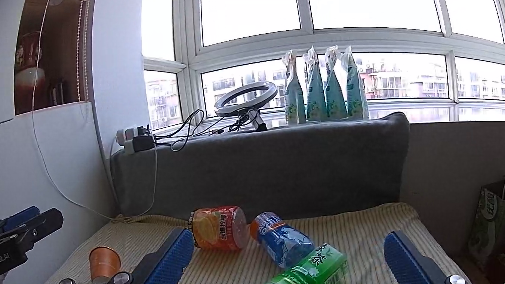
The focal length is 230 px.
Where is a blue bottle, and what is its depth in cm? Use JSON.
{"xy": [282, 238], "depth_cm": 33.0}
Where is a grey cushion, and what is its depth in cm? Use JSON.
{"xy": [263, 169], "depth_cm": 51.6}
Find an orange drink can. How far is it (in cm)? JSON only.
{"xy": [220, 228], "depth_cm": 37.4}
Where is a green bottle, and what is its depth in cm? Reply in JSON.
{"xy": [304, 283], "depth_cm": 24.0}
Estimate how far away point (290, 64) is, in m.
0.621
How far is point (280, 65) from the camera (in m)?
1.198
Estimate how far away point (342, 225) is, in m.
0.429
